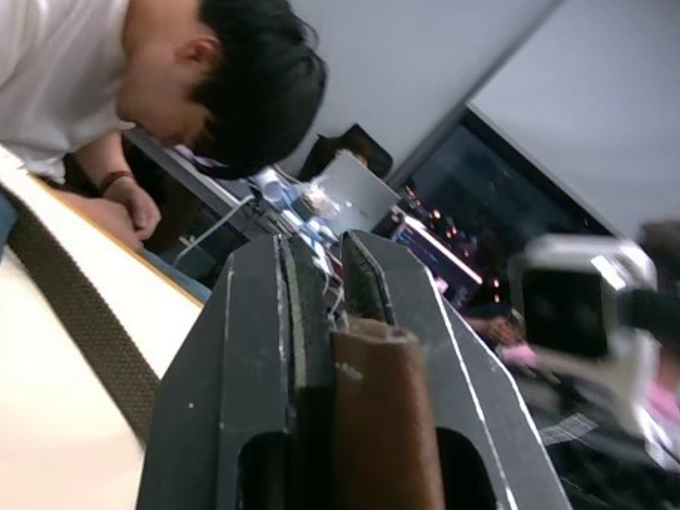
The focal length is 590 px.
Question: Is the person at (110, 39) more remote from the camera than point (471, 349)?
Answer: Yes

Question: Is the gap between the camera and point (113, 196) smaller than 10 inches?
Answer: No

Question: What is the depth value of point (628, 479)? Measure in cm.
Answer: Maybe 23 centimeters.

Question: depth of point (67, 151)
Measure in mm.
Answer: That's 800 millimeters.

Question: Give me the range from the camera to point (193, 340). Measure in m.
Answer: About 0.07 meters.

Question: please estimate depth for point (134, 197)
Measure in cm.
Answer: Looks like 87 centimeters.

